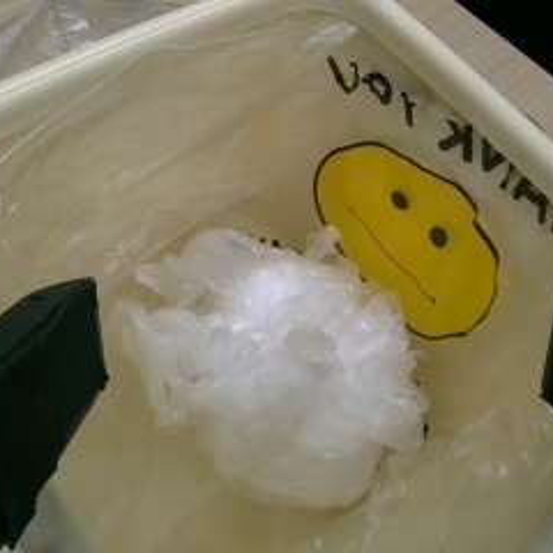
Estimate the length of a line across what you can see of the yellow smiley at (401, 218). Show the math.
True size ≈ 8.3 cm
Edge pixels: (341, 149), (485, 314)
Size in pixels = √((485 − 341)² + (314 − 149)²) = 219 px
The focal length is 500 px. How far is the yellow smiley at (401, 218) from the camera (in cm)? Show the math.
Distance = focal length × true size ÷ size in pixels = 500 × 8.3 ÷ 219 = 18.9 cm
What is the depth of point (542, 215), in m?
0.151
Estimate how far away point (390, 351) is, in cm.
17.2
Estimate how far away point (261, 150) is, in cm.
20.2
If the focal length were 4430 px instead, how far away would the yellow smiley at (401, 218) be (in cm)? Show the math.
Distance = focal length × true size ÷ size in pixels = 4430 × 8.3 ÷ 219 = 167.9 cm
